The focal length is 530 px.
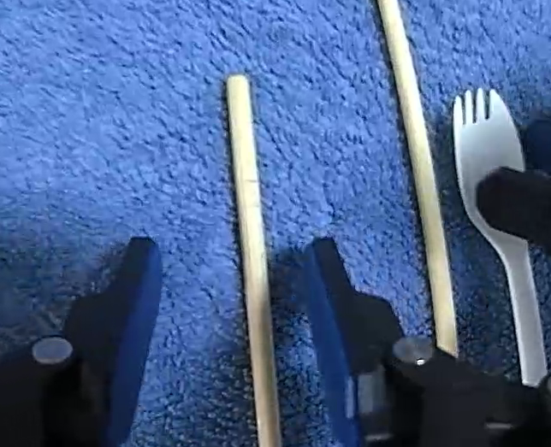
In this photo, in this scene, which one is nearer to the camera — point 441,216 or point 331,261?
point 331,261

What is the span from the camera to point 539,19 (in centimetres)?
16.6

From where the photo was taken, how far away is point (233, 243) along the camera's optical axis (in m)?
0.133

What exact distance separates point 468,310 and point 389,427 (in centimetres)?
8.4

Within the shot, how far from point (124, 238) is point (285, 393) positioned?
5.8cm

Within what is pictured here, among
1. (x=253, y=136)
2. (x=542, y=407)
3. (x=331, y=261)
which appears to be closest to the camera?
(x=542, y=407)

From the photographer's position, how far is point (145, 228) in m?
0.128

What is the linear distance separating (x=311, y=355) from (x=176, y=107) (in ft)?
0.244

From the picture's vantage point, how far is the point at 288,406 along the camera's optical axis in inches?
5.26

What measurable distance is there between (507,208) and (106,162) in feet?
0.337

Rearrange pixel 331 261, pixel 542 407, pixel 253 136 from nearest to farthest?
pixel 542 407 < pixel 331 261 < pixel 253 136

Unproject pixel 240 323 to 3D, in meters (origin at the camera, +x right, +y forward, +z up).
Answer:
(-0.008, 0.132, -0.026)

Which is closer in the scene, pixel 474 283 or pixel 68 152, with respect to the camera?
pixel 68 152

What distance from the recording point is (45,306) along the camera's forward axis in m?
0.121

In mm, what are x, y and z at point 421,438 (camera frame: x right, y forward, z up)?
(20, 68, -31)

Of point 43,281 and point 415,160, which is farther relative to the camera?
point 415,160

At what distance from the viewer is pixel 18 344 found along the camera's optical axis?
4.65 inches

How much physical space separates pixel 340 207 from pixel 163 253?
48 millimetres

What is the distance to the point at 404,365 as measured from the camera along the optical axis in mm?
82

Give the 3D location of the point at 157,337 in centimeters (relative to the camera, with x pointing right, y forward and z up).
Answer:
(-2.9, 12.7, -2.9)

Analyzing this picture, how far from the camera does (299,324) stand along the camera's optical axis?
13.6cm

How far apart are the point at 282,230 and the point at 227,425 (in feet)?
0.175

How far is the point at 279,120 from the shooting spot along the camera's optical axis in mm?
138
